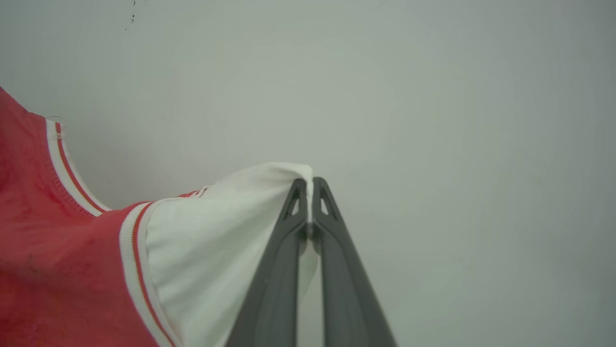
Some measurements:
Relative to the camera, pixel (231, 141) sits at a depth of 312 millimetres.
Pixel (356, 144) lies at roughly 303 millimetres from the camera.
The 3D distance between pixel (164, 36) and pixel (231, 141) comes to 153 millimetres.
